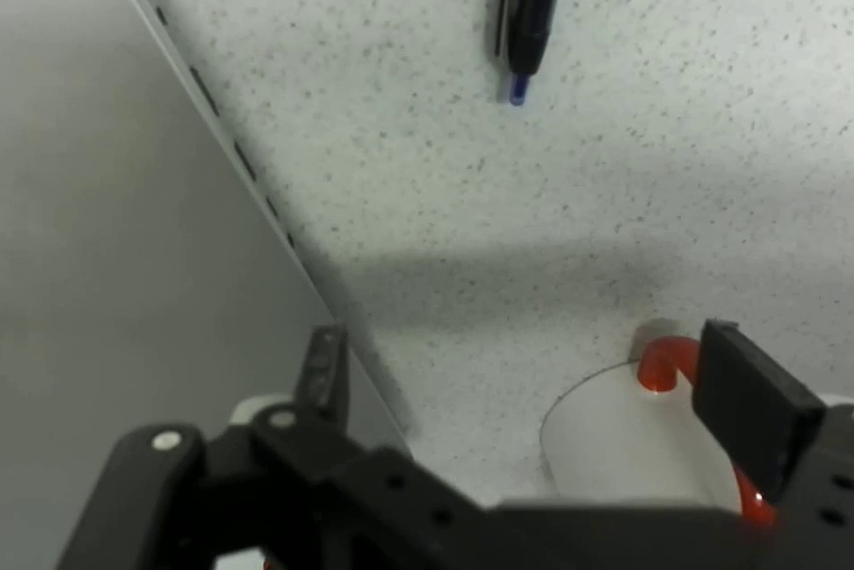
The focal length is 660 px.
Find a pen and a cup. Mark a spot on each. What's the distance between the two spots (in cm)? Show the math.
Pen: at (533, 13), depth ≈ 17.2 cm
Cup: at (632, 439), depth ≈ 25.7 cm
Difference in the image plane ≈ 14.4 cm
Depth difference = 25.7 - 17.2 = 8.5 cm
Straight-line distance = √(difference in the image plane² + depth difference²) = √(14.4² + 8.5²) = 16.7 cm
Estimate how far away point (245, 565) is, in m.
0.348
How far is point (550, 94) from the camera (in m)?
0.198
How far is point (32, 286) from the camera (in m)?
0.193
